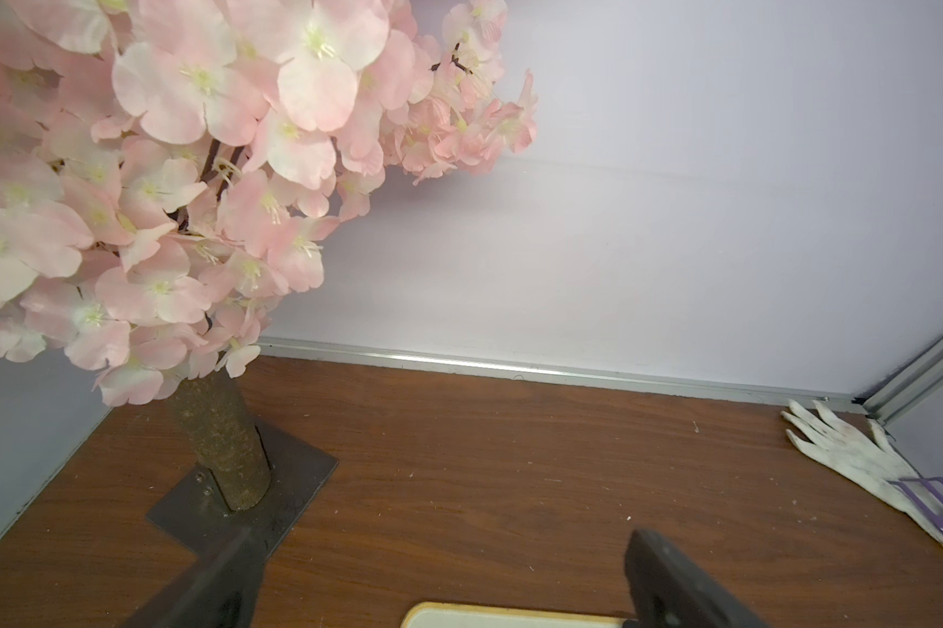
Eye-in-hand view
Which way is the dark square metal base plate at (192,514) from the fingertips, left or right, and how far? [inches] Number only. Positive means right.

-10.1

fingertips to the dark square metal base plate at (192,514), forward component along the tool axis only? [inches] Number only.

7.5

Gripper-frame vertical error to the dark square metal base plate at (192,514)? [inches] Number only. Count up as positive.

-9.9

